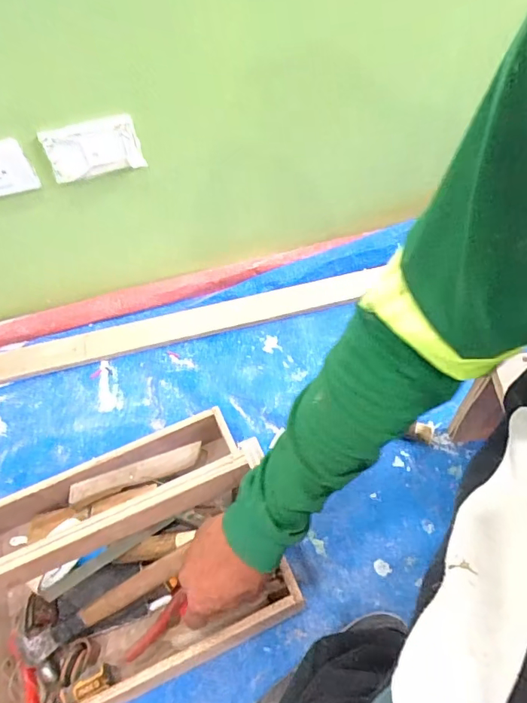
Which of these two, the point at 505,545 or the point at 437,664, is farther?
the point at 505,545

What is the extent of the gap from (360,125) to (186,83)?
1.096ft

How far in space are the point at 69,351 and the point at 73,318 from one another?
0.063 meters

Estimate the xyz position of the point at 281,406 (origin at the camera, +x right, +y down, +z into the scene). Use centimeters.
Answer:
(2.9, 8.7, 75.5)

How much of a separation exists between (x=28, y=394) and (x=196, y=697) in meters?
0.512

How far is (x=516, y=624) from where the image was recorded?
0.218 meters

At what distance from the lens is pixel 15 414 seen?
0.777 meters

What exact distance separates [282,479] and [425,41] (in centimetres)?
69.7

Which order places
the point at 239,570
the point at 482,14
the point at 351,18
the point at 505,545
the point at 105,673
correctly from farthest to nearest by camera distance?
the point at 482,14 > the point at 351,18 > the point at 105,673 > the point at 239,570 > the point at 505,545

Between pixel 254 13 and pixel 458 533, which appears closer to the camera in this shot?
pixel 458 533

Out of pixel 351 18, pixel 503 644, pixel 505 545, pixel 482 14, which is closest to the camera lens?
pixel 503 644

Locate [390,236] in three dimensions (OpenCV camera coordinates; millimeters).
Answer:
(230, -209, 877)

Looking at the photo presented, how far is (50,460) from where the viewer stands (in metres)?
0.727

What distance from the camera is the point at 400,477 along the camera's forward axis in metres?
0.680

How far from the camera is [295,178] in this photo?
0.836m

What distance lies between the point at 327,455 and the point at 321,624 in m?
0.315

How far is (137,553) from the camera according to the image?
601 mm

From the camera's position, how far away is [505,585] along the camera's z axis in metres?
0.238

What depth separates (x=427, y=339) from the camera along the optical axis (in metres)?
0.322

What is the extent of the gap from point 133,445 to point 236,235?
41.5 cm

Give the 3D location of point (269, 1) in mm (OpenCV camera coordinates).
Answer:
(8, -411, 566)

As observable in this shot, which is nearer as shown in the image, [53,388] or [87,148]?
[87,148]

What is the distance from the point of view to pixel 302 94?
72.9 centimetres
